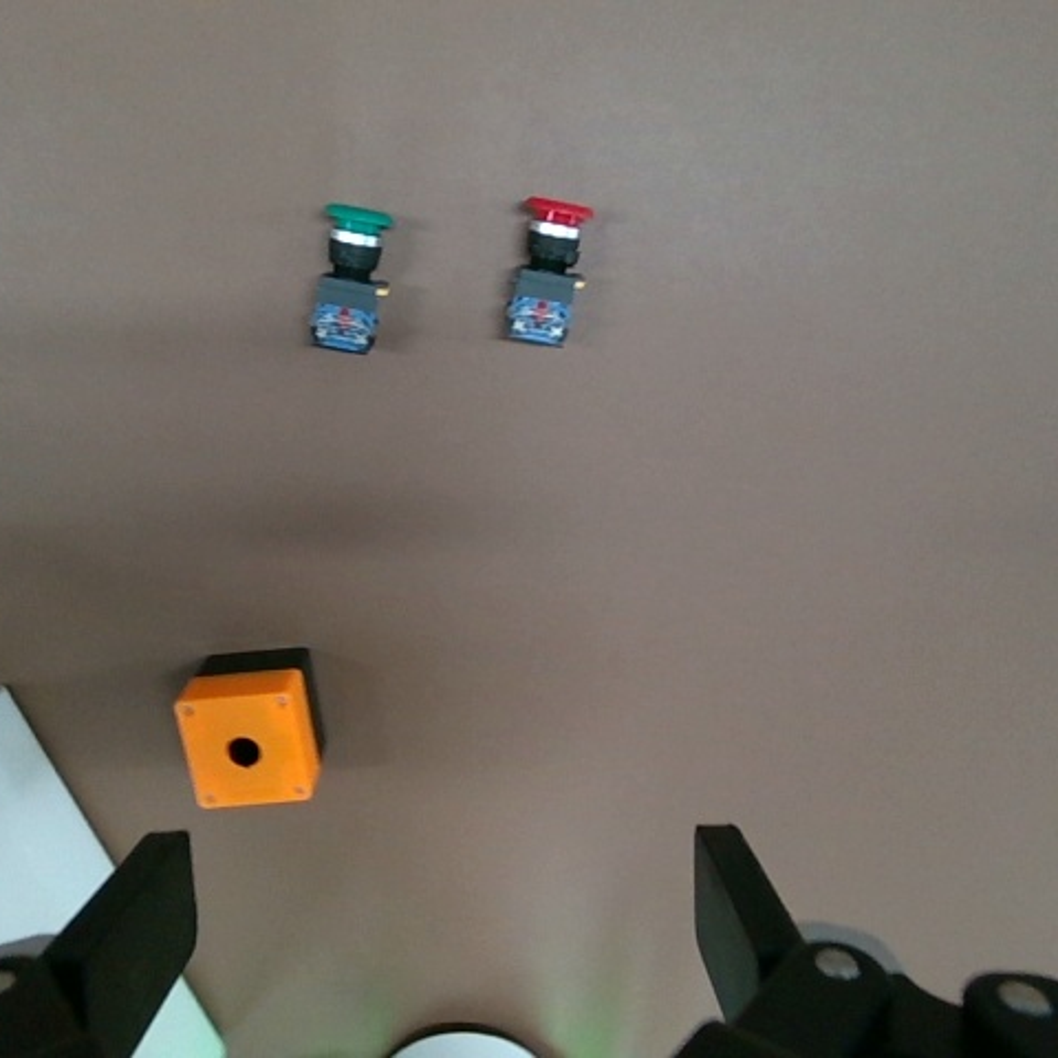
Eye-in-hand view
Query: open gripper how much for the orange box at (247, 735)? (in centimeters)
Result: 8.1 cm
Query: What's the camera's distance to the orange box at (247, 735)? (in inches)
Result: 20.7 in
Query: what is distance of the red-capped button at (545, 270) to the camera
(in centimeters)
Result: 48.0 cm
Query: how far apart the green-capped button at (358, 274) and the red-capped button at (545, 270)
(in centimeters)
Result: 10.6 cm
